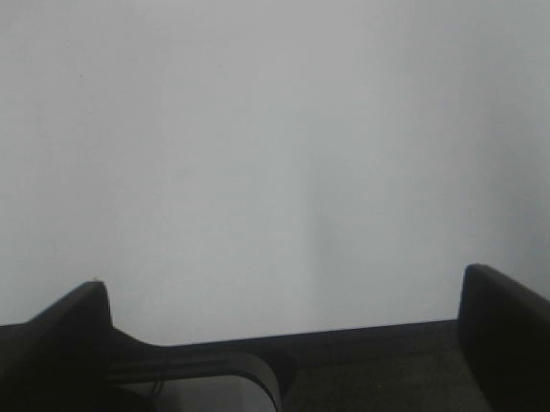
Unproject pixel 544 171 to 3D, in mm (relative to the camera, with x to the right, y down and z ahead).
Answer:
(177, -23, 316)

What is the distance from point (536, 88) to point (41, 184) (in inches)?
13.41

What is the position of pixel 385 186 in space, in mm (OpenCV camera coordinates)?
(74, -13, 320)

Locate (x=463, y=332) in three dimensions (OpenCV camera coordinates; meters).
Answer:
(0.046, 0.031, 0.120)

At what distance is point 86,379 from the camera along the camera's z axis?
108mm

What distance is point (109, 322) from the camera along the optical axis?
0.399 feet

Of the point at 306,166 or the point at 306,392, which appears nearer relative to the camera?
the point at 306,166

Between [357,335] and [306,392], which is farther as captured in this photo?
[306,392]

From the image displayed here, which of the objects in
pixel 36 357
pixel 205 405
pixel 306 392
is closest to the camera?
pixel 36 357

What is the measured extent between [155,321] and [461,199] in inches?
8.63

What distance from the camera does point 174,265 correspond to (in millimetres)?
326

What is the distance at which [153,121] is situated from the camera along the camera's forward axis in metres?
0.33

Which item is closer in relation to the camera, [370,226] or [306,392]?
[370,226]

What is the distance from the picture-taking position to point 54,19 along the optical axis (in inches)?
13.18

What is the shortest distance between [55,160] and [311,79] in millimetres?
185

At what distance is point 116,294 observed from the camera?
0.33 meters

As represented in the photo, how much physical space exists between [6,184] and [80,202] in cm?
5.4

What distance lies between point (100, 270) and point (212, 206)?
0.285 feet

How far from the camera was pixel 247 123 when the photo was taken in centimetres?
32.6

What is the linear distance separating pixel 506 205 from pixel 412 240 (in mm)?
65

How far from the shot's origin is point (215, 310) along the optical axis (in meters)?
0.32

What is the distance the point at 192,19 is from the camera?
33.0 cm

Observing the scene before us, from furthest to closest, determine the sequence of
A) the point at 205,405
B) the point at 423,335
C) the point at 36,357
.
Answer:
the point at 423,335
the point at 205,405
the point at 36,357
